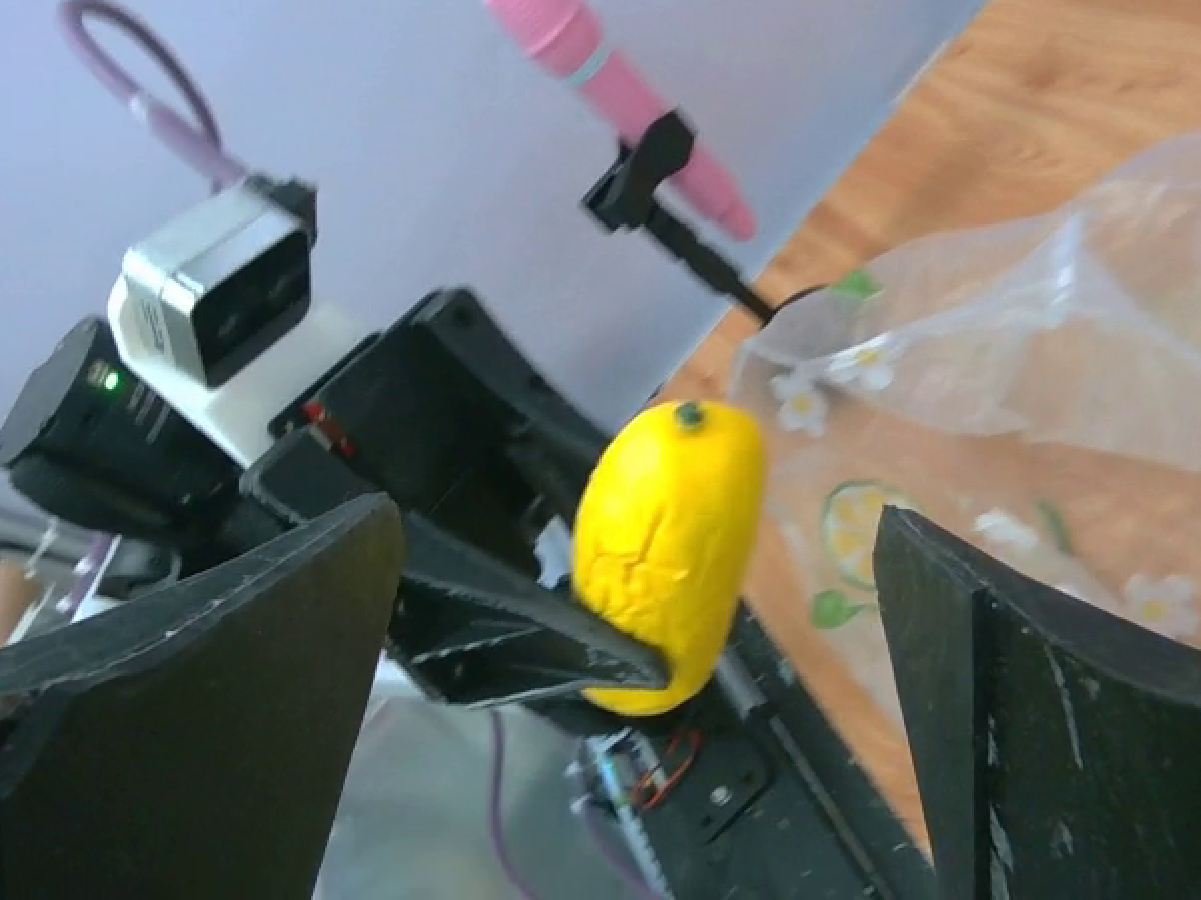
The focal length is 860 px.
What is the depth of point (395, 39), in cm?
60.1
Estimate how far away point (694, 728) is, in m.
0.584
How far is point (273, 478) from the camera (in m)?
0.225
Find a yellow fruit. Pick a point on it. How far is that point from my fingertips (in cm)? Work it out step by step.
Where the fingertips would meet: pixel (634, 518), depth ≈ 14.9 cm
Yellow fruit: pixel (668, 510), depth ≈ 20.9 cm
Forward = object depth − fingertip depth = 20.9 − 14.9 = 6.0 cm
Right of the fingertips ≈ 0.6 cm
Down from the fingertips ≈ 0.5 cm
Distance = √(forward² + right² + down²) = √(6.0² + 0.6² + 0.5²) = 6.1 cm
